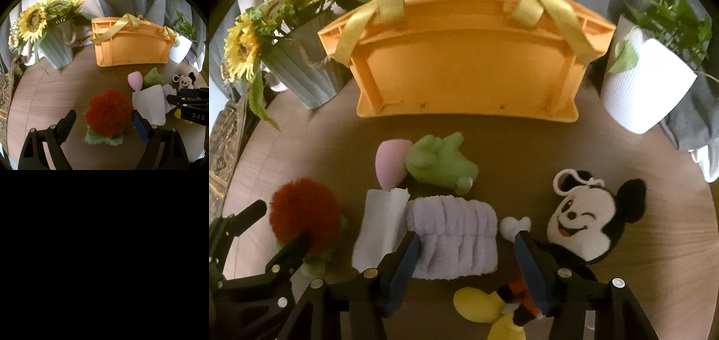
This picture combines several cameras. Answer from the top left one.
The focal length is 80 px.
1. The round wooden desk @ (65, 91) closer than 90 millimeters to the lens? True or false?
false
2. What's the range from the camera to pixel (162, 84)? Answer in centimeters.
17.1
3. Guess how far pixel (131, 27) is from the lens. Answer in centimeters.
13.8
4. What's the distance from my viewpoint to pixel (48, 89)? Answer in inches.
8.4
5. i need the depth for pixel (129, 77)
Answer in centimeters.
18.6
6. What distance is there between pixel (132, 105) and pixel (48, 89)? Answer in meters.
0.239
